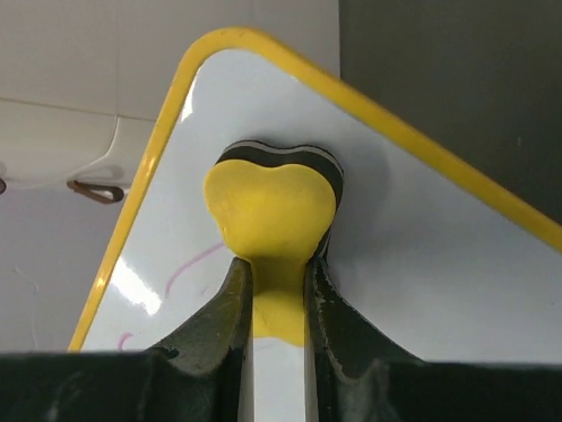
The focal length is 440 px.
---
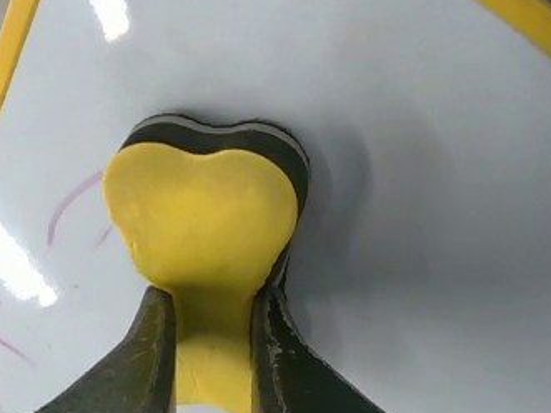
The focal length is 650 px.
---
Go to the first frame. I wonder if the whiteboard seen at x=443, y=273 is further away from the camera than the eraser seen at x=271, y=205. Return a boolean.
True

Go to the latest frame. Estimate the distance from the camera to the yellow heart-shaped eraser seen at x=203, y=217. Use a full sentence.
The yellow heart-shaped eraser seen at x=203, y=217 sits about 0.125 meters away.

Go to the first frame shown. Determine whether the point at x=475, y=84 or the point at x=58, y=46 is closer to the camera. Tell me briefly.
Should be the point at x=58, y=46.

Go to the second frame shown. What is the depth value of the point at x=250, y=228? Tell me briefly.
Approximately 0.125 meters.

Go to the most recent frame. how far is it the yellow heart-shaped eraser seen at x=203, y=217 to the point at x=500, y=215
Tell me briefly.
Approximately 0.060 meters.

